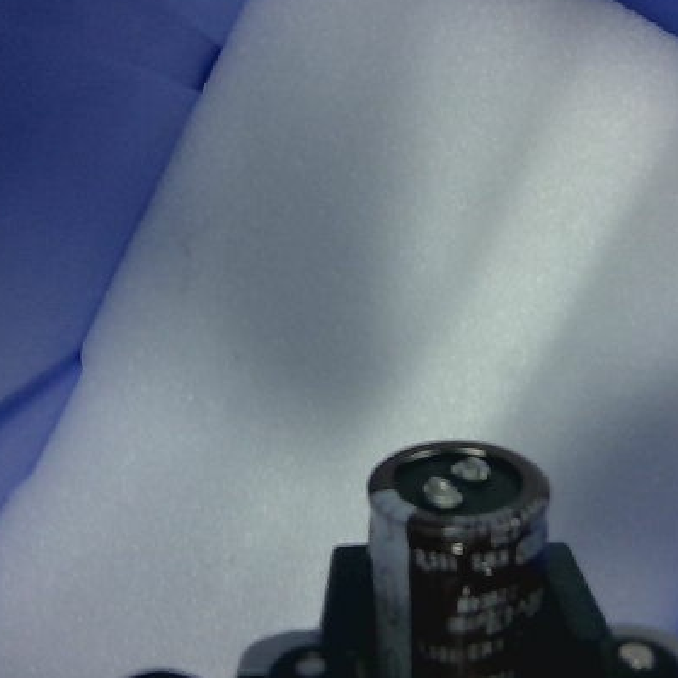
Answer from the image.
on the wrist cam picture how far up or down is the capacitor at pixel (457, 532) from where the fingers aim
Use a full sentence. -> In the end effector frame, the vertical misalignment between the approach axis and the capacitor at pixel (457, 532) is 2.7 cm up.
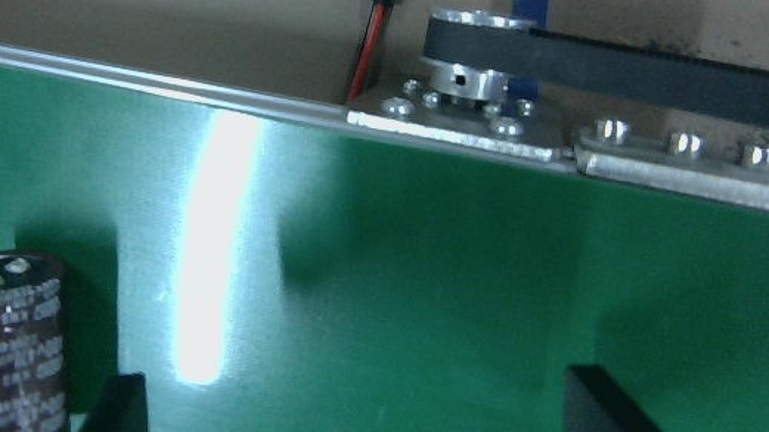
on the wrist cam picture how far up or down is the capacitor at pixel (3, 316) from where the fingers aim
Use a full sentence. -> In the end effector frame, the vertical misalignment between the approach axis and the capacitor at pixel (3, 316) is 1.3 cm up.
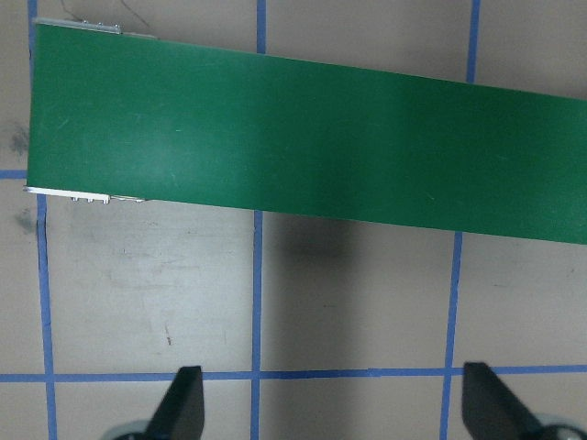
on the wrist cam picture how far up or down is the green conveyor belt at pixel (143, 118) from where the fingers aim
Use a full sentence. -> In the end effector frame, the vertical misalignment between the approach axis and the green conveyor belt at pixel (143, 118) is 12.9 cm up.
